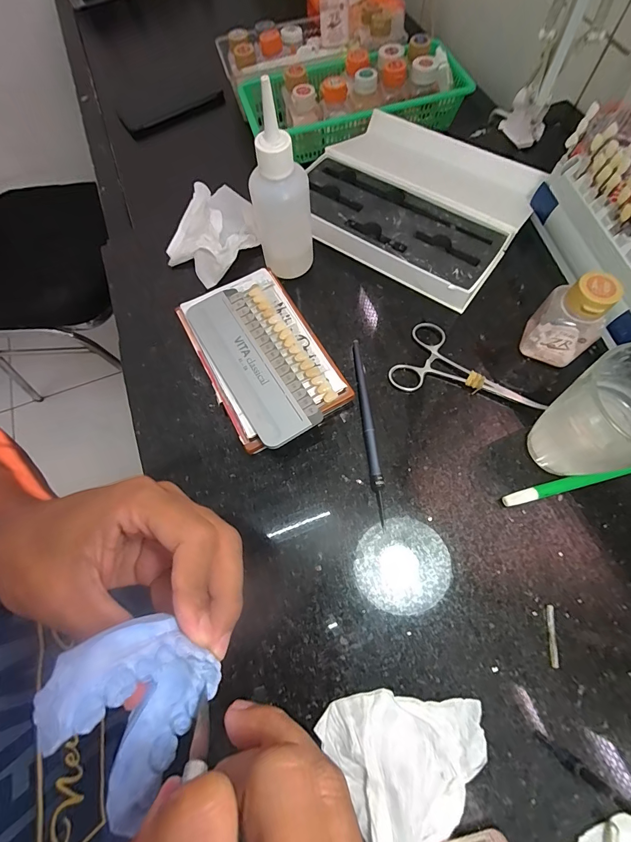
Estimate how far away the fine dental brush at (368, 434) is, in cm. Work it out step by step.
Edge pixels: (355, 341), (383, 529)
Physical size across the line of sight ≈ 15.2 cm
Size in pixels = √((383 − 355)² + (529 − 341)²) = 190 px
Focal length ≈ 360 px
Distance from the camera = focal length × physical size / size in pixels = 360 × 15.2 / 190 = 28.8 cm
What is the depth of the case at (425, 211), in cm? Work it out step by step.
Edge pixels: (321, 155), (508, 248)
Physical size across the line of sight ≈ 21.2 cm
Size in pixels = √((508 − 321)² + (248 − 155)²) = 209 px
Distance from the camera = focal length × physical size / size in pixels = 360 × 21.2 / 209 = 36.5 cm
